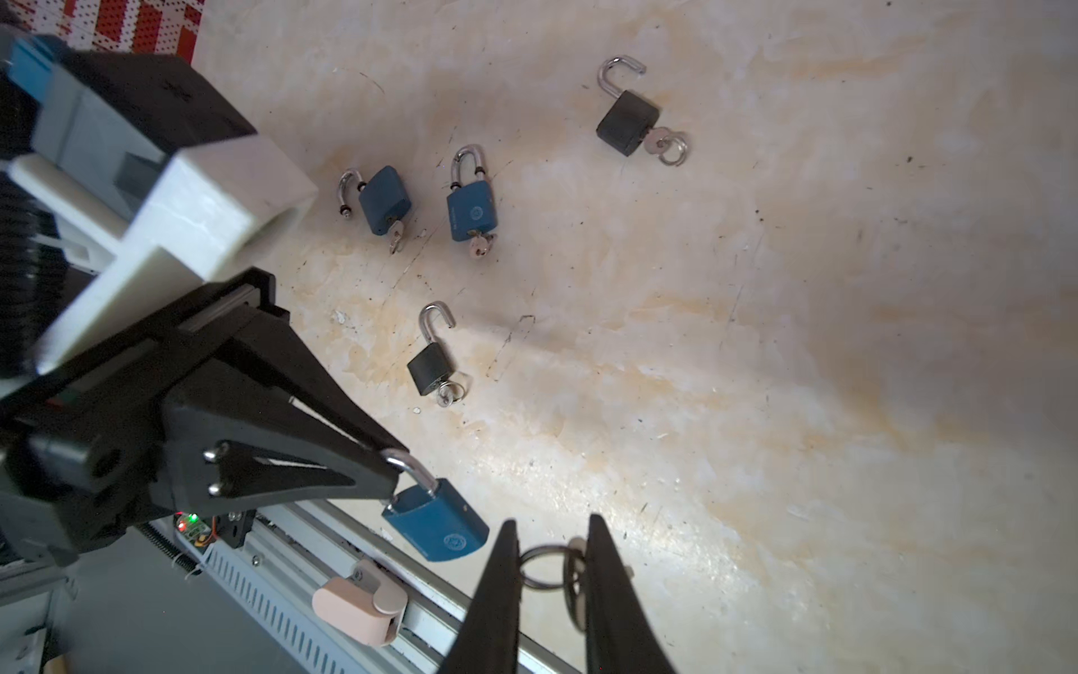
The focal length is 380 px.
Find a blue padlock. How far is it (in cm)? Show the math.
Location: (473, 218)
Endpoints: (463, 147), (477, 256)
Size in the image = √((477 − 463)² + (256 − 147)²) = 110 px
Physical size ≈ 9.0 cm
Depth = focal length × physical size / size in the image = 380 × 9.0 / 110 = 31.1 cm
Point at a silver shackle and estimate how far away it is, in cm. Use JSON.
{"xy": [623, 59], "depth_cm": 26.4}
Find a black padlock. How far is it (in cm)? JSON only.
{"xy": [630, 118], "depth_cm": 24.7}
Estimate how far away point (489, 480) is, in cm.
28.3
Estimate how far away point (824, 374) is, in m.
0.204
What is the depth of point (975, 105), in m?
0.187
